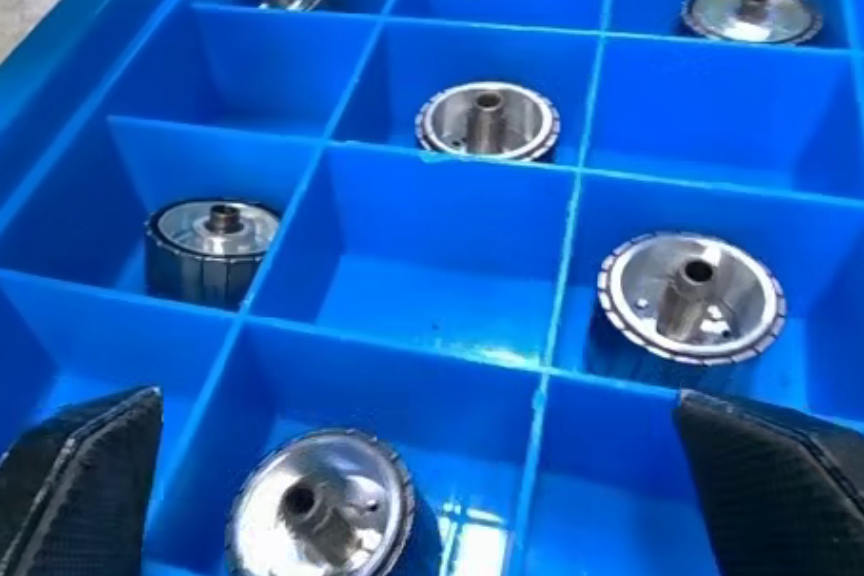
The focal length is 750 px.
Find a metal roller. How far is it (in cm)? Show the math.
Position in the image: (691, 308)
Opposite edges: (599, 297), (783, 325)
Size in the image = √((783 - 599)² + (325 - 297)²) = 186 px
Actual size ≈ 3.2 cm
Distance = focal length · actual size / size in the image = 750 · 3.2 / 186 = 12.9 cm
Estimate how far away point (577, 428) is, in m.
0.126
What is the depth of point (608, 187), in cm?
14.6
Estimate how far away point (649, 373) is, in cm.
13.7
